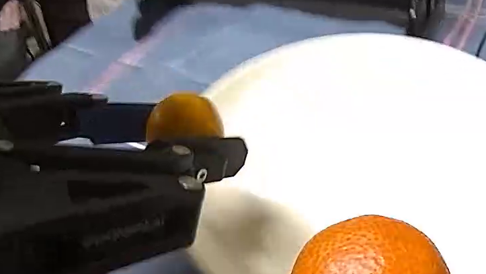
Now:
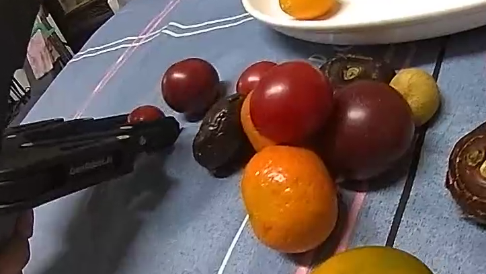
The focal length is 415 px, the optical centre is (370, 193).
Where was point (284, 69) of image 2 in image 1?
out of view
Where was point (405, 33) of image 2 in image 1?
out of view
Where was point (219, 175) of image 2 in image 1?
out of view
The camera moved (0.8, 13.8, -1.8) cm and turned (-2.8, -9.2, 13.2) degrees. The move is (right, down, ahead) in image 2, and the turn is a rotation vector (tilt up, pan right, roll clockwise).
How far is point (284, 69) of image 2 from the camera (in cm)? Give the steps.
Same point in image 1: out of view, so can't triangulate
Estimated depth: about 14.7 cm
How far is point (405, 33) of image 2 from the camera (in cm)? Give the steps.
Same point in image 1: out of view, so can't triangulate
Estimated depth: about 20.6 cm
